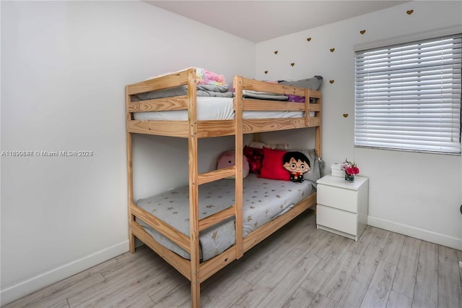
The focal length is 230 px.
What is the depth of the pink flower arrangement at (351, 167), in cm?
250.0
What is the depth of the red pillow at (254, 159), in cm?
311.6
